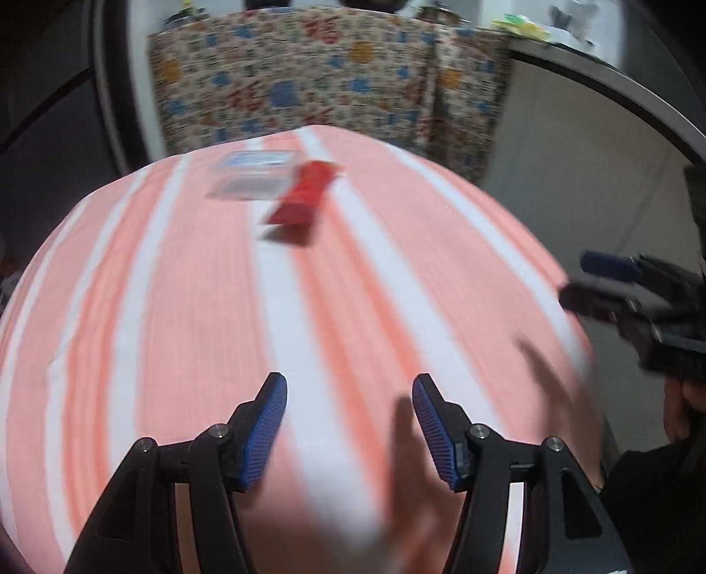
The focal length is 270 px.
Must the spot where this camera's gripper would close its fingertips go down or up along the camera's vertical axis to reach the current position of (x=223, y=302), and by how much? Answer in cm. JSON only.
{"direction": "up", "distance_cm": 3.3}

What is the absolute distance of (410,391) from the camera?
134 mm

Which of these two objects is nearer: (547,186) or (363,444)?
(363,444)

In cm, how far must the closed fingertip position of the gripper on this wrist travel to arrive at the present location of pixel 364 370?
1.4

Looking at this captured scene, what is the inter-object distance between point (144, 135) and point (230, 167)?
81.1cm

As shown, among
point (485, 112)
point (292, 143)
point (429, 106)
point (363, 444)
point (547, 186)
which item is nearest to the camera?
point (363, 444)

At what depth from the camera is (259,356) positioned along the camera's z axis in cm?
14.3

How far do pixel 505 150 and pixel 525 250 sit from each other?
0.718 m

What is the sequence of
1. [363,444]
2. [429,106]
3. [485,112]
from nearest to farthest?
[363,444] < [485,112] < [429,106]

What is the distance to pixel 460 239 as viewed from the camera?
0.216 metres

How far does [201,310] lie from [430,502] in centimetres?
17.3

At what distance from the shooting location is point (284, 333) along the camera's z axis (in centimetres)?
15.3

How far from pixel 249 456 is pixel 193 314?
12.0 cm

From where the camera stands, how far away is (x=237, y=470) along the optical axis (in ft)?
0.201

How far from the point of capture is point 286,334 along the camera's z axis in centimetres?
15.2

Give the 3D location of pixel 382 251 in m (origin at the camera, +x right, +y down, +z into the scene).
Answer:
(0.026, -0.037, 0.201)

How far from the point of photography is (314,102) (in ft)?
2.520

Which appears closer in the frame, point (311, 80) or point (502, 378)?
point (502, 378)

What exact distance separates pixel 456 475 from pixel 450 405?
0.031 m

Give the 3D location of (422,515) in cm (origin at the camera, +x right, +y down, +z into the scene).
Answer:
(3.5, 10.0, 9.2)

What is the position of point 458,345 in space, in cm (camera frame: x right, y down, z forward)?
(6.7, 2.8, 15.3)

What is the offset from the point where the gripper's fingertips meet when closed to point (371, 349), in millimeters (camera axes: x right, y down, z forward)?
(13, -7, 19)

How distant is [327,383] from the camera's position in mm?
135

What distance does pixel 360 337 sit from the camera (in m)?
0.154

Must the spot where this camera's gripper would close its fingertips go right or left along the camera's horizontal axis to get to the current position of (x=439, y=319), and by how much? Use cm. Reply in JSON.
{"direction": "right", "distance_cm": 5.9}

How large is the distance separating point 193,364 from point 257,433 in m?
0.082

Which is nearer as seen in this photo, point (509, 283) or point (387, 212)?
point (509, 283)
